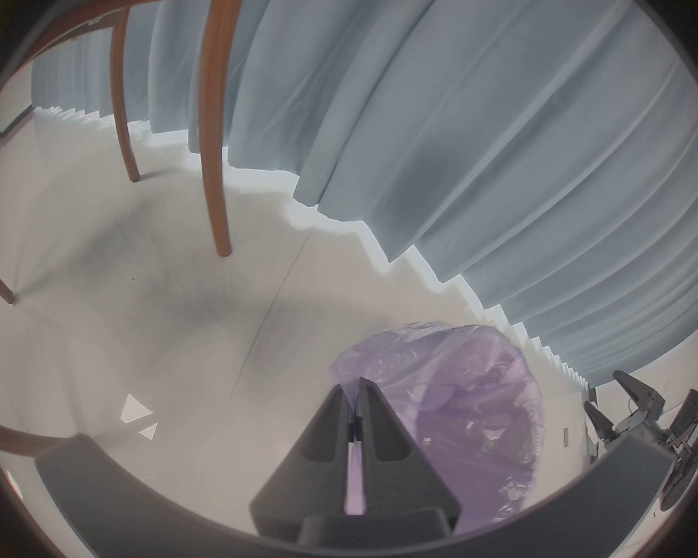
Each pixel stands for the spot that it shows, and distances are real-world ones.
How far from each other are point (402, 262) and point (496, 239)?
24.7 cm

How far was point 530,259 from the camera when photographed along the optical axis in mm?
416

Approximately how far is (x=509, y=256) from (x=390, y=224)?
0.356 meters

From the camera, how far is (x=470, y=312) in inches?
22.81

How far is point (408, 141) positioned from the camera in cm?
32.0

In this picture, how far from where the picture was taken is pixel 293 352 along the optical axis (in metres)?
0.312

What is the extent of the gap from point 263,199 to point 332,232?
0.188 metres

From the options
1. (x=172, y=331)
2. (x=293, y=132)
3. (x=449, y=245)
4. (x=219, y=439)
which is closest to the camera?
(x=219, y=439)

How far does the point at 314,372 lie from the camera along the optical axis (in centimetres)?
31.0

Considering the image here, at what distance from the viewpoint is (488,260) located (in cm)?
51.1

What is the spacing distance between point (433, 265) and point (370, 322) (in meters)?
0.263

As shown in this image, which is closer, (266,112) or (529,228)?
(266,112)

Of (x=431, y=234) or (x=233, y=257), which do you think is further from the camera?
(x=431, y=234)

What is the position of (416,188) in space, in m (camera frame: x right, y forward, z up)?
(0.138, 0.376, 0.187)

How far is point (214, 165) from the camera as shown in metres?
0.183

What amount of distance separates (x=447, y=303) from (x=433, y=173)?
0.369 m

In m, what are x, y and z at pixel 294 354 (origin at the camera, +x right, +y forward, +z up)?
(-0.090, 0.311, -0.126)

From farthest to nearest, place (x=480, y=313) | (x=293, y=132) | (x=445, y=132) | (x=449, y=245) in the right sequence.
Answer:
(x=480, y=313)
(x=449, y=245)
(x=293, y=132)
(x=445, y=132)

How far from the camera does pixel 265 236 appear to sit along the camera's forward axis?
39.4cm

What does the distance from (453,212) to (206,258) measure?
1.779 ft

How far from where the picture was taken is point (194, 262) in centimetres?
30.4

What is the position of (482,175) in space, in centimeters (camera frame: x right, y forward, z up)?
(29.1, 35.2, 22.6)

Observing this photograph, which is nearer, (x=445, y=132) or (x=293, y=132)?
(x=445, y=132)
